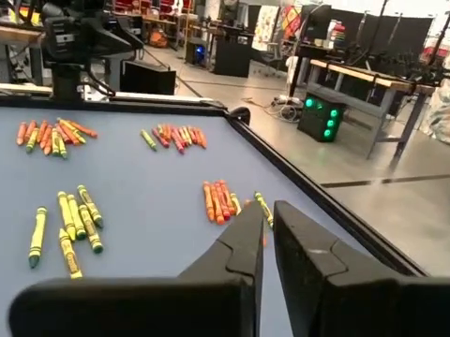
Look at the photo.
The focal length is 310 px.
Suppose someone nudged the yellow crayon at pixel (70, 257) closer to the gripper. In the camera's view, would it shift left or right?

Right.

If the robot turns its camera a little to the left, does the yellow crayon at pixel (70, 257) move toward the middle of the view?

Yes.

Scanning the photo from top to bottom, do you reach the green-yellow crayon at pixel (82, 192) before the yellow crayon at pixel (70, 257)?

Yes.

